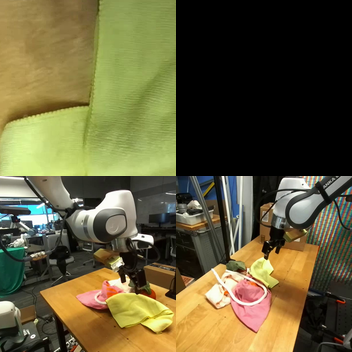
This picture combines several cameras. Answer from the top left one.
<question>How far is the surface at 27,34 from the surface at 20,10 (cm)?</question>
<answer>1.7</answer>
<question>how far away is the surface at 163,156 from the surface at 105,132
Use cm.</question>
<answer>4.5</answer>
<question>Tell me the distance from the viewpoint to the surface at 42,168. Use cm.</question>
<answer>30.7</answer>
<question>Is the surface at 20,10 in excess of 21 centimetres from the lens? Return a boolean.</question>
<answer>true</answer>
